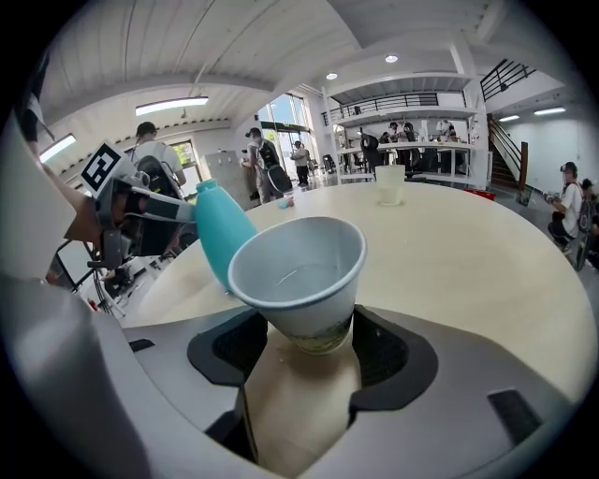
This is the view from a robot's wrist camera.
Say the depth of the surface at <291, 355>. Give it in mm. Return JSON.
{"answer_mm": 94}
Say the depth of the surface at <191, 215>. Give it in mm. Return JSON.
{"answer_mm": 157}
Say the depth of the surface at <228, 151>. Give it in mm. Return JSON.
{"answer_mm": 3083}
